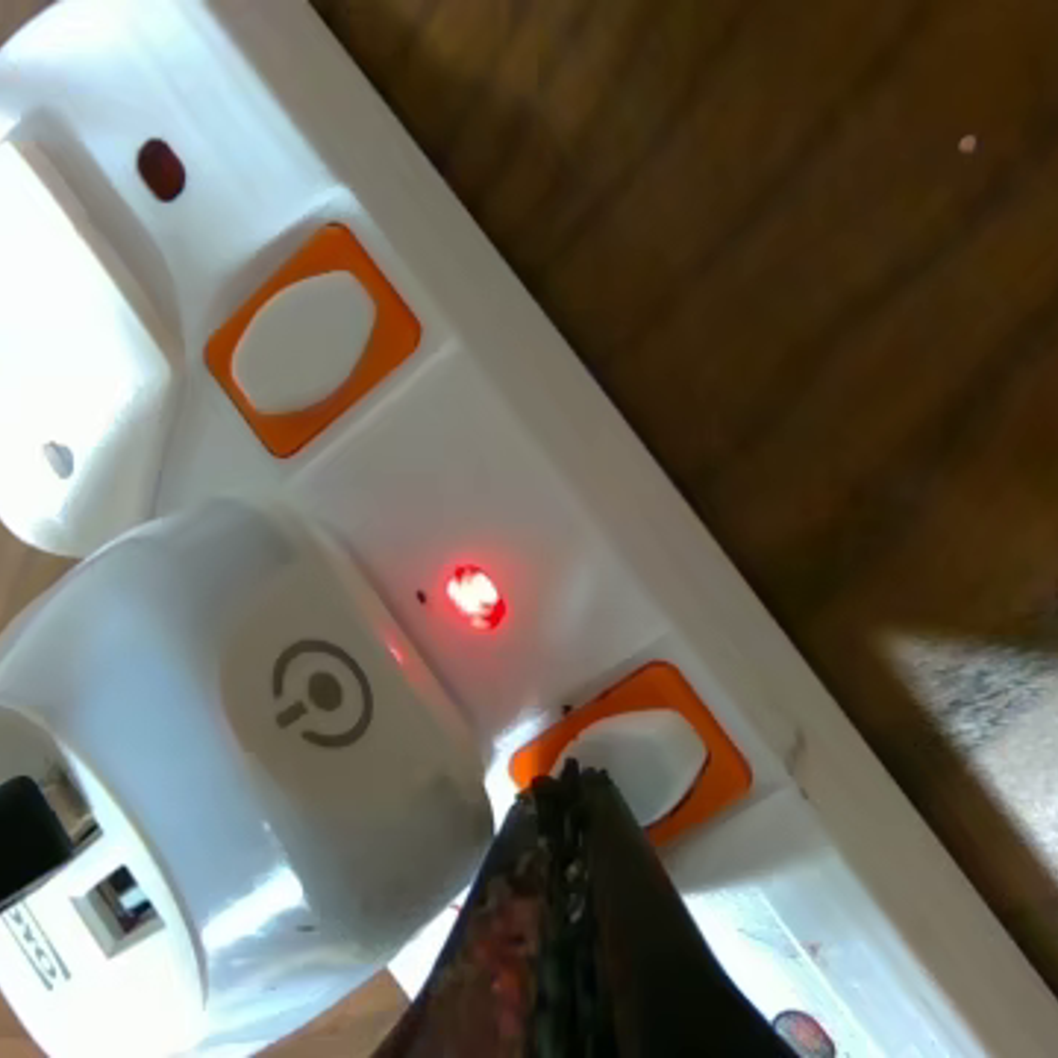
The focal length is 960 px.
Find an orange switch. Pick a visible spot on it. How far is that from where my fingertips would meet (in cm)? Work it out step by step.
Where the fingertips would meet: pixel (526, 874), depth ≈ 9.5 cm
Orange switch: pixel (318, 336), depth ≈ 9.5 cm
Ahead = object depth - fingertip depth = 9.5 - 9.5 = 0.0 cm
Right of the fingertips ≈ -2.1 cm
Down from the fingertips ≈ -5.4 cm
Straight-line distance = sqrt(ahead^2 + right^2 + down^2) = sqrt(0.0^2 + (-2.1)^2 + (-5.4)^2) = 5.8 cm
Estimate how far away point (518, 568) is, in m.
0.094
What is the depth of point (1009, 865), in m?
0.101
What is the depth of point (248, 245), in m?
0.096
